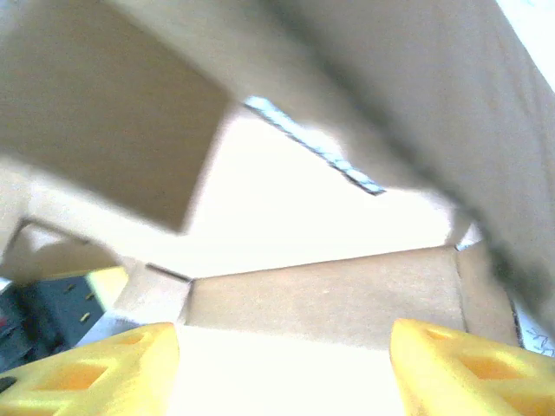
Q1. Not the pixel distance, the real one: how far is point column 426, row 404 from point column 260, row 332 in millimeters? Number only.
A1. 190

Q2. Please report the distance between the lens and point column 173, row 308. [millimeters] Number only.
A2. 329

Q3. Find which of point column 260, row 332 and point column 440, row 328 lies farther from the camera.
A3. point column 260, row 332

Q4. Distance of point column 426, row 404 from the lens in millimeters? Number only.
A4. 73

